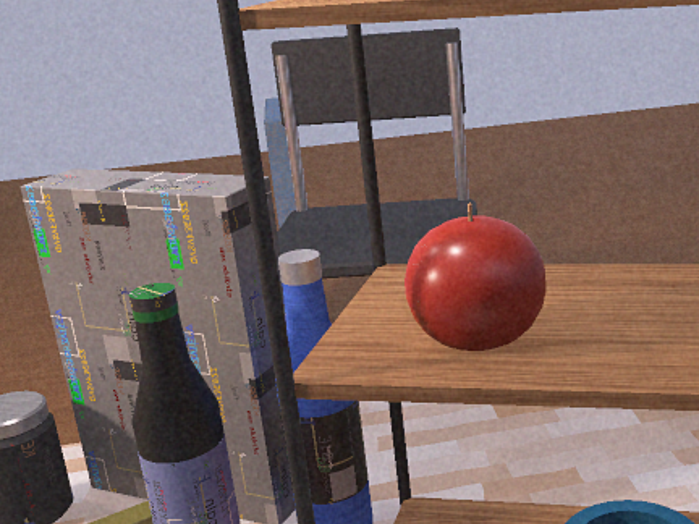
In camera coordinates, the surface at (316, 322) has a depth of 68.8 centimetres.
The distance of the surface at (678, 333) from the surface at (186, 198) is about 36.3 centimetres.
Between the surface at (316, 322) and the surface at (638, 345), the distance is 25.3 centimetres.
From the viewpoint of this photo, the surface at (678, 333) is 52.7 centimetres away.
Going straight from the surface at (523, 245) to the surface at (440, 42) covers 160.0 centimetres.
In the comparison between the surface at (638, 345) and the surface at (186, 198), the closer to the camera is the surface at (638, 345).
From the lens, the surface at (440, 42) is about 203.8 centimetres away.
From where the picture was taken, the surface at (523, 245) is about 51.3 centimetres away.
